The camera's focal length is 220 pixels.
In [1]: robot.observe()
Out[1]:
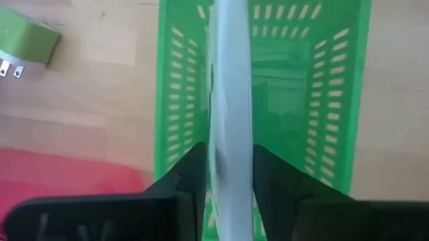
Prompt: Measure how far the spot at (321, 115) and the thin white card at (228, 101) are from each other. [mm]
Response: 87

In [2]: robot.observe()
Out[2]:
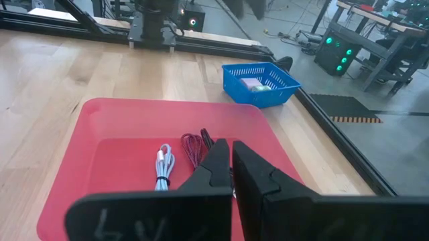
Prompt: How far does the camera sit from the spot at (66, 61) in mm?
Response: 463

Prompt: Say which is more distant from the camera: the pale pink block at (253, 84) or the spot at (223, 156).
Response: pale pink block at (253, 84)

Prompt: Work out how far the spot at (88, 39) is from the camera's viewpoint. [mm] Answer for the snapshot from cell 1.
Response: 196

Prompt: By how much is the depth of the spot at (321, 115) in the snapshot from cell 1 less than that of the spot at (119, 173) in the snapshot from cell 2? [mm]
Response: 137

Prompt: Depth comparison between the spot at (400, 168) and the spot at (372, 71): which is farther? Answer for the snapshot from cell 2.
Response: spot at (372, 71)

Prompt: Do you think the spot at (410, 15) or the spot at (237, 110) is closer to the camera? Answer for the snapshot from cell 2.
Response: spot at (237, 110)

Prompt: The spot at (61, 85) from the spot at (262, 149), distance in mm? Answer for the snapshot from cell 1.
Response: 205

